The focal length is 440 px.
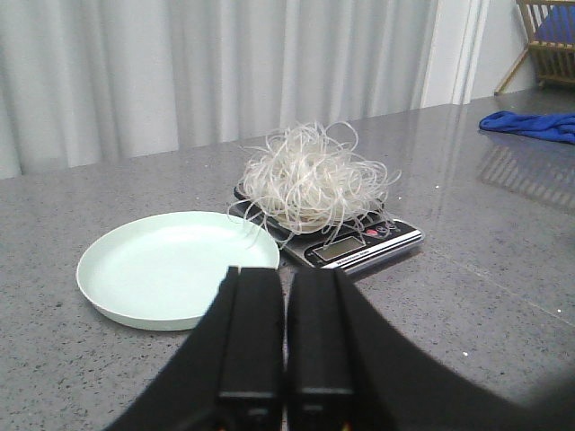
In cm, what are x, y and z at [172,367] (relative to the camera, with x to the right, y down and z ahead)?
(-1.9, 2.9, 7.4)

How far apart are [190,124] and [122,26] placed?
0.646ft

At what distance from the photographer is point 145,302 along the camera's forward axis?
38.3cm

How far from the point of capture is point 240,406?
7.1 cm

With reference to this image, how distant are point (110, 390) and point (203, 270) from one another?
0.14m

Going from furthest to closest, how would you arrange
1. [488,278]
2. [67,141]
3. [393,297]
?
[67,141], [488,278], [393,297]

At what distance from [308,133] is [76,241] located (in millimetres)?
280

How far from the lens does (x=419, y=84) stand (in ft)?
3.66

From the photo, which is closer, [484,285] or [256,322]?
[256,322]

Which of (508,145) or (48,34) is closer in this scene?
(48,34)

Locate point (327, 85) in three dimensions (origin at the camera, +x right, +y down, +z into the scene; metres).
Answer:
(0.085, -0.238, 0.955)

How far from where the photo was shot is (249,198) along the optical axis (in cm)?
49.4

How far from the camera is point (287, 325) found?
99 mm

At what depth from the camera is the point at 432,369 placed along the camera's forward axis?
0.07 m

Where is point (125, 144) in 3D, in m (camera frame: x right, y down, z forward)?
(-0.278, -0.088, 0.755)

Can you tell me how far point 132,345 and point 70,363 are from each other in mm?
43

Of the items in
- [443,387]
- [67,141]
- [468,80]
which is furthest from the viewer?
[468,80]

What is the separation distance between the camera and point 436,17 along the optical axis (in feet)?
3.49

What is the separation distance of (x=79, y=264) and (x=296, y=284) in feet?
1.17

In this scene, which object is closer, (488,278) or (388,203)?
(488,278)

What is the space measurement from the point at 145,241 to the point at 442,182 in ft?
1.45

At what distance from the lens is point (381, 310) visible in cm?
38.9

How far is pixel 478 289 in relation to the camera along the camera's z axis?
424mm
